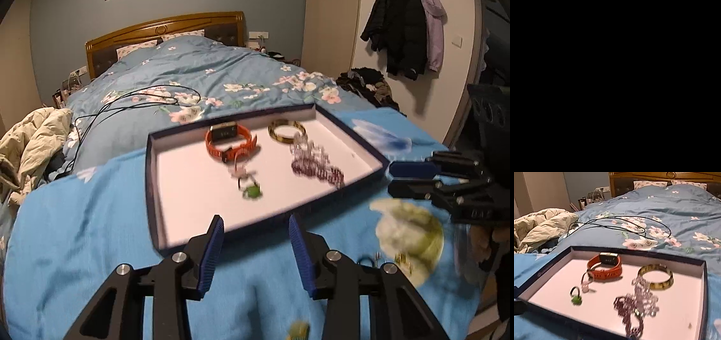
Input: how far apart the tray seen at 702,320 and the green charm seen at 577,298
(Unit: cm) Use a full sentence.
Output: The vector from the tray seen at 702,320 to the green charm seen at 577,298 has a length of 18.6 centimetres.
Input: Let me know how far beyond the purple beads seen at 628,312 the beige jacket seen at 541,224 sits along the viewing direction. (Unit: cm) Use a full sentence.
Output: The beige jacket seen at 541,224 is more remote from the camera than the purple beads seen at 628,312 by 67.5 centimetres.
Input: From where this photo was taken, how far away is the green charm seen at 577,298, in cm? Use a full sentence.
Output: The camera sees the green charm seen at 577,298 at a depth of 24.5 centimetres.
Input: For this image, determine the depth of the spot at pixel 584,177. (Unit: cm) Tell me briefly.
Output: The spot at pixel 584,177 sits 257.2 centimetres from the camera.
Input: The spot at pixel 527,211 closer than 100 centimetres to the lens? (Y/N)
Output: N.
